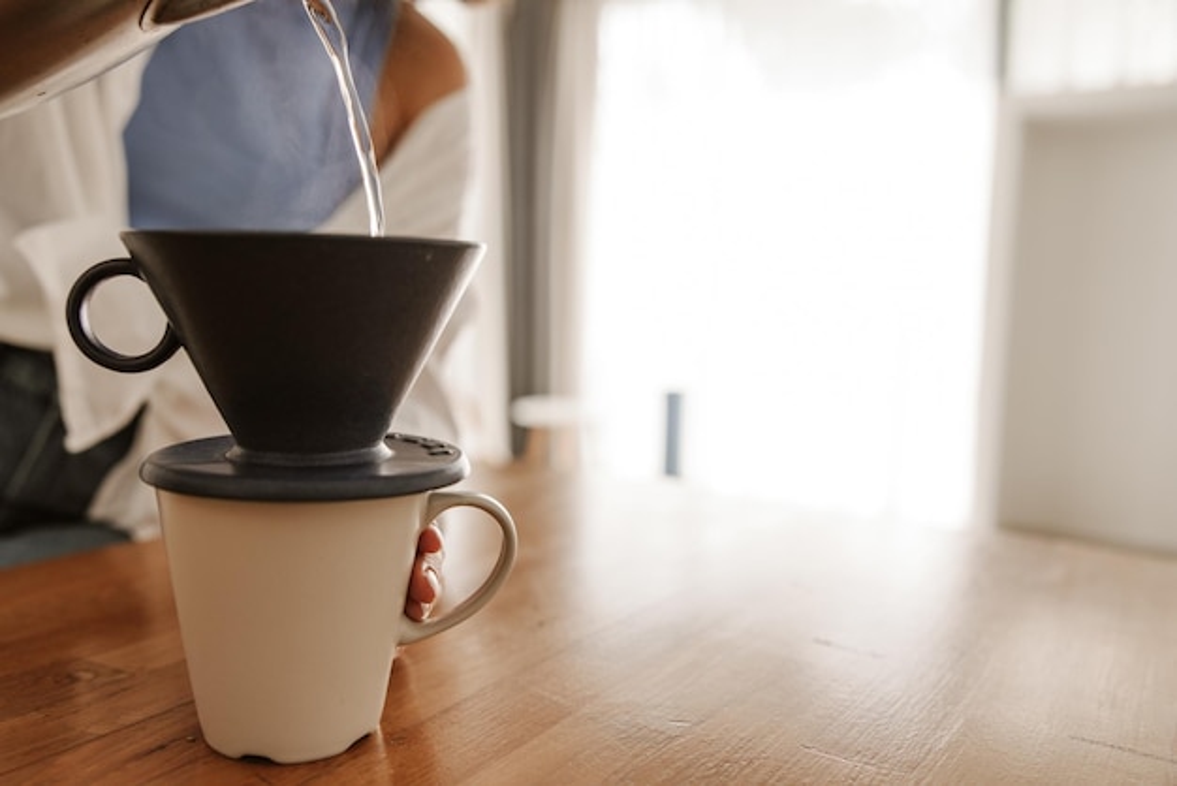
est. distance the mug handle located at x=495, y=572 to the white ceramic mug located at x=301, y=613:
3.0 in.
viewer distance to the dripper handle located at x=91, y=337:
19.7 in.
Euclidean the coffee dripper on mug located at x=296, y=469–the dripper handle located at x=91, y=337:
3.2 in.
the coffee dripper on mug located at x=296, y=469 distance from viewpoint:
19.2 in.
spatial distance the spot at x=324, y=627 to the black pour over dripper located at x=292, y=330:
3.8 in.
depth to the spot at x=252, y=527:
18.9 in.
